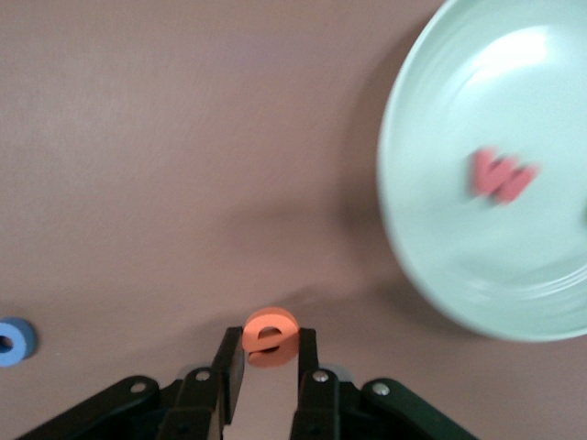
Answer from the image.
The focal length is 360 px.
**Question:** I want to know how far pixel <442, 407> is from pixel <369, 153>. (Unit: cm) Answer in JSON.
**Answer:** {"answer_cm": 16.9}

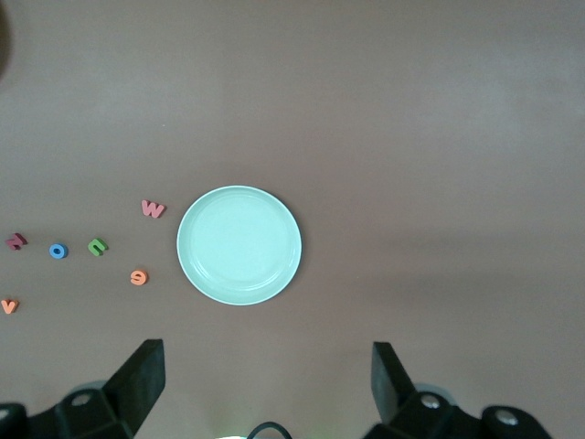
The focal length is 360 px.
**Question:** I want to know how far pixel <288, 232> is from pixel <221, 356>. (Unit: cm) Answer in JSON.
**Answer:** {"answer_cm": 26.1}

